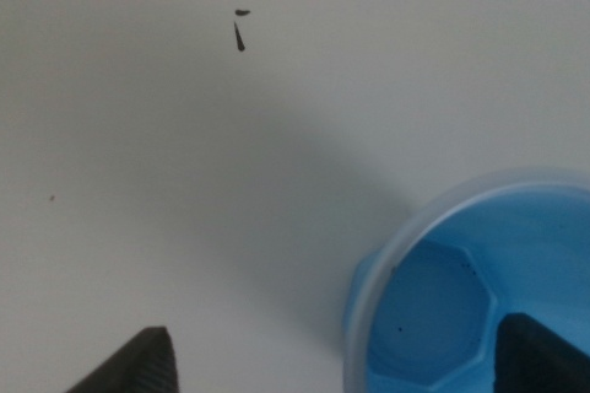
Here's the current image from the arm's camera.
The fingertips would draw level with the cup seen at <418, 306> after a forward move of 2 inches.
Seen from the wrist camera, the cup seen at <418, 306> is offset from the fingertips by 1 inch right.
